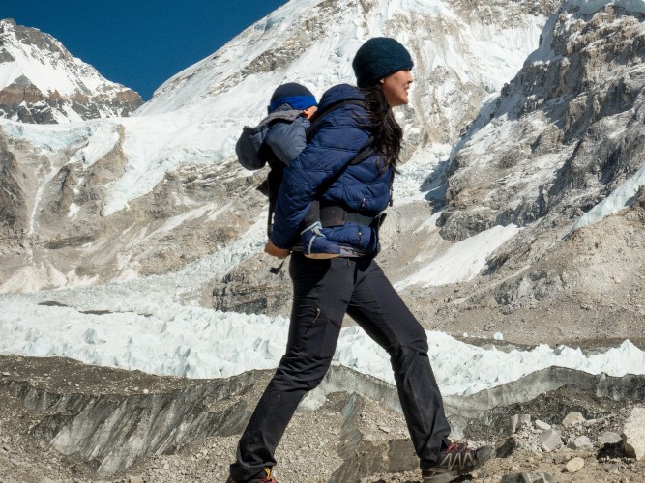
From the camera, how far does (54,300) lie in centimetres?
5787

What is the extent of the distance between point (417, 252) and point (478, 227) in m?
4.48

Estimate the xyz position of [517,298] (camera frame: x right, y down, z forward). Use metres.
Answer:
(8.32, 2.41, 36.60)

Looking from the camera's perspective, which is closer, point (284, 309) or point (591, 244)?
point (591, 244)

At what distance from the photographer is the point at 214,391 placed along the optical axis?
11269 mm

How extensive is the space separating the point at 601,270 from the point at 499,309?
4.53 metres

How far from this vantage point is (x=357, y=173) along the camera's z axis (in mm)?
4301

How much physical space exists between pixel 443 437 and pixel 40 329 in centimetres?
1734

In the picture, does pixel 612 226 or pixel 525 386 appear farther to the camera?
pixel 612 226

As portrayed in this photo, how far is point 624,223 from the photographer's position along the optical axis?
38.2 metres

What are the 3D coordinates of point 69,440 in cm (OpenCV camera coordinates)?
(-283, 223, 978)

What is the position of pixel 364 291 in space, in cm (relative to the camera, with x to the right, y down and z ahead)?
(21, 25, 442)

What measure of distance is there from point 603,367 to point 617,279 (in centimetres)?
2079

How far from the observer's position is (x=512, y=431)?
9.40 meters

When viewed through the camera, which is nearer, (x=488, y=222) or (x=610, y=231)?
(x=610, y=231)

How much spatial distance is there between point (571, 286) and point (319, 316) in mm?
32595

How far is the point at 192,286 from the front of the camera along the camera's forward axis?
67.2 metres

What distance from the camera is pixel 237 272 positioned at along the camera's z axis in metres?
60.4

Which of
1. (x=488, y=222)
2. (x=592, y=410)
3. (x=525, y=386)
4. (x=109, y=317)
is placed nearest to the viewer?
(x=592, y=410)

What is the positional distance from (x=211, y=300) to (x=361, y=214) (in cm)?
5731

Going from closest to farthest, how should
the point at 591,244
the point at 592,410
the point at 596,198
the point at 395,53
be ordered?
1. the point at 395,53
2. the point at 592,410
3. the point at 591,244
4. the point at 596,198

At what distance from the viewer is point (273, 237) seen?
4313 mm

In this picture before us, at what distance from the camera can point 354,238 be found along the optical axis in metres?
4.26
